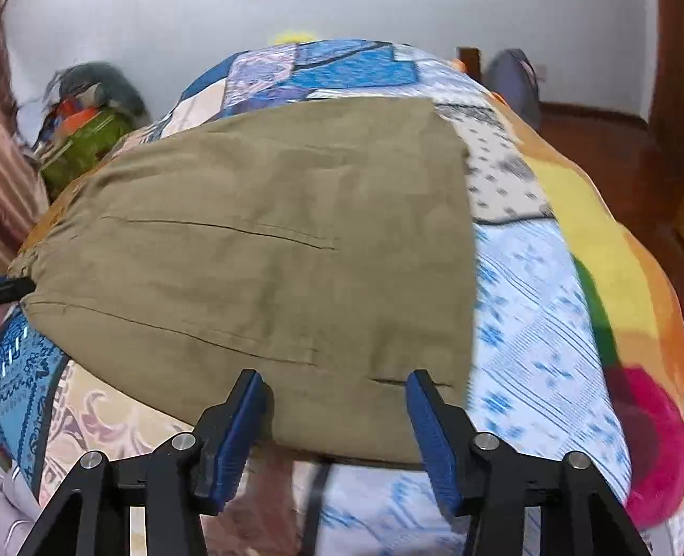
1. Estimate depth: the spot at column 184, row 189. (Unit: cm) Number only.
19
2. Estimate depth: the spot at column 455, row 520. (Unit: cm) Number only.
8
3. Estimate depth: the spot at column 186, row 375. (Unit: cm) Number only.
12
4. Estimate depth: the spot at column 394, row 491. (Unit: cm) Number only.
9
